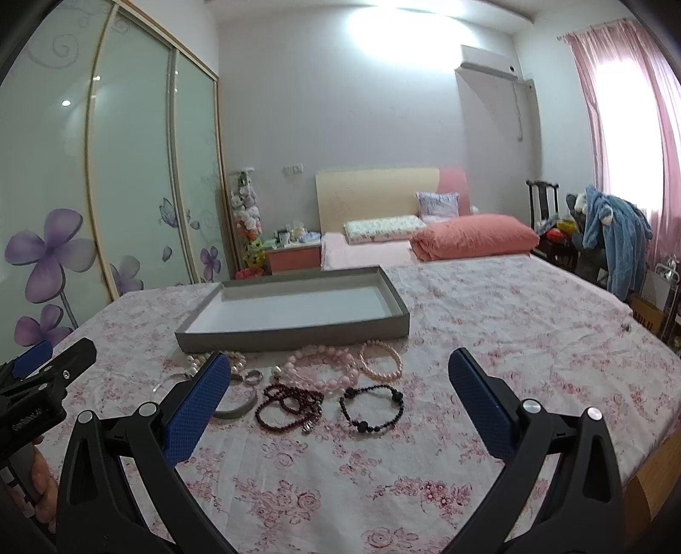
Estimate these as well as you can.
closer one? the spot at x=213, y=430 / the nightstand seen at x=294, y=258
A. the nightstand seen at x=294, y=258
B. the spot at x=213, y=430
B
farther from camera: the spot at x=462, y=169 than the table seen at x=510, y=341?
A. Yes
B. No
A
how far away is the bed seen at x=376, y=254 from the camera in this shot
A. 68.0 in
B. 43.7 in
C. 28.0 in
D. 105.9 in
A
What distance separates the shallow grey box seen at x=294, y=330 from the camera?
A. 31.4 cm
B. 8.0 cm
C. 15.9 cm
A
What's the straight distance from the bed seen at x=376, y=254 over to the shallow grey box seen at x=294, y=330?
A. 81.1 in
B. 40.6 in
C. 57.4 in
C
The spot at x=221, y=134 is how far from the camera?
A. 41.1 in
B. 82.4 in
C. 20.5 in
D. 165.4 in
B
